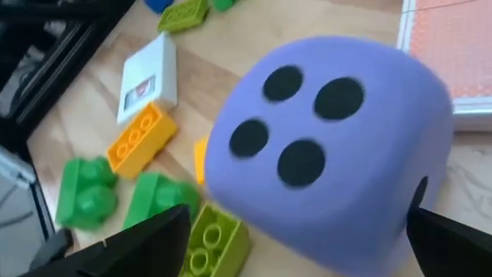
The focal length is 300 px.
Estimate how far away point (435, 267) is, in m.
0.091
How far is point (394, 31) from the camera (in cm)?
19.7
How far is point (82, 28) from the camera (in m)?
0.459
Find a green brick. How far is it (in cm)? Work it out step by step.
Pixel: (86, 201)
Edges: (83, 228), (94, 159)
Apparent size = sqrt((94 - 83)^2 + (228 - 159)^2) = 70 px
Actual size ≈ 6.2 cm
Distance from the camera = focal length * actual size / apparent size = 300 * 6.2 / 70 = 26.6 cm
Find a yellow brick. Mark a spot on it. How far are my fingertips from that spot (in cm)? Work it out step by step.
Where the fingertips would meet: at (302, 218), depth ≈ 10.9 cm
Yellow brick: at (146, 134), depth ≈ 25.1 cm
Ahead = object depth - fingertip depth = 25.1 - 10.9 = 14.2 cm
Right of the fingertips ≈ -11.7 cm
Down from the fingertips ≈ -4.6 cm
Straight-line distance = sqrt(ahead^2 + right^2 + down^2) = sqrt(14.2^2 + (-11.7)^2 + (-4.6)^2) = 19.0 cm
